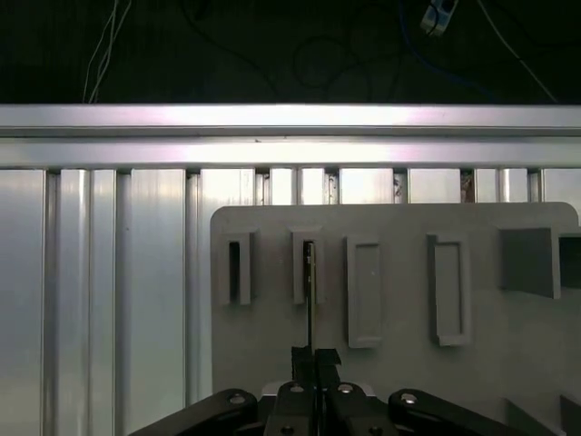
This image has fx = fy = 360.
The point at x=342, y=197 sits 20.7 cm from the camera.
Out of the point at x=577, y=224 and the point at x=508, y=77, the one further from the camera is the point at x=508, y=77.
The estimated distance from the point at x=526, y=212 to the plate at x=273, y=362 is 16.6 cm.
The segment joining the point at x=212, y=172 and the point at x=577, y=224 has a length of 21.0 cm.
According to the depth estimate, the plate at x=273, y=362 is 19.7 cm from the camera.
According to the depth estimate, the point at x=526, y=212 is 20.3 cm from the camera.
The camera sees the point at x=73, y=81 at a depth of 105.0 cm.
